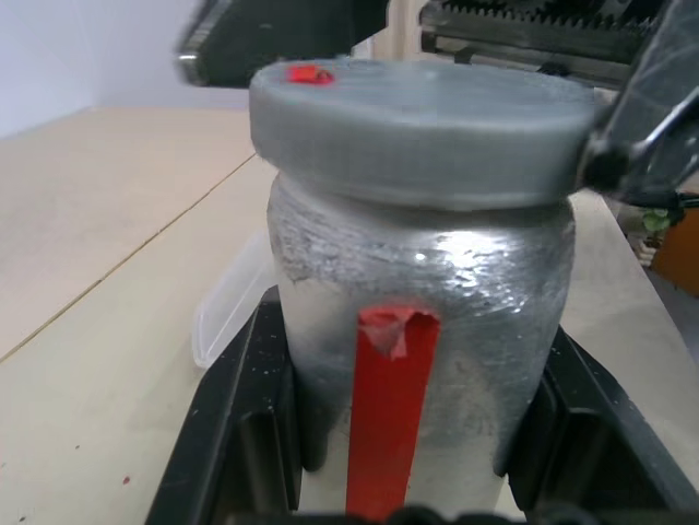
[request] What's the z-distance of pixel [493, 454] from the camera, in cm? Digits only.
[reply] 6.5
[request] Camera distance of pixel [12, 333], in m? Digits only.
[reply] 0.265
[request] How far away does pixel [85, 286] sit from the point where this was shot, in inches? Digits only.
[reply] 12.0
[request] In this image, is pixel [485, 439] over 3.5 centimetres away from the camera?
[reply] Yes
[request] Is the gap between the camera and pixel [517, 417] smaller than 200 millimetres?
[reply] Yes
